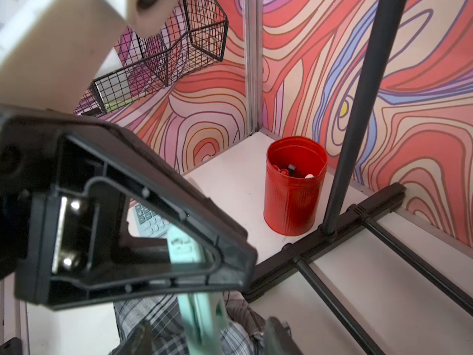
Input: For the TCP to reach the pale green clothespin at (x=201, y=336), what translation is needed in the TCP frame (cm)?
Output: left 0.4 centimetres; down 0.6 centimetres; forward 0.2 centimetres
